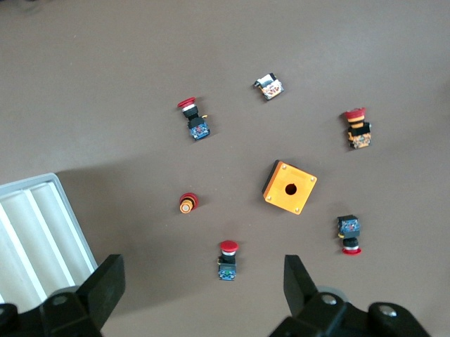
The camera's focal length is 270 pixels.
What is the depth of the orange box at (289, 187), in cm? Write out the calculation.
True size ≈ 8.0 cm
Edges: (268, 178), (308, 196)
Size in the image = √((308 − 268)² + (196 − 178)²) = 44 px
Distance from the camera = focal length × true size ÷ size in the image = 270 × 8.0 ÷ 44 = 49.1 cm
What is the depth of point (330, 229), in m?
0.576
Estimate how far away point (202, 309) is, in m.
0.610
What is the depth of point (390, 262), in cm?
58.8
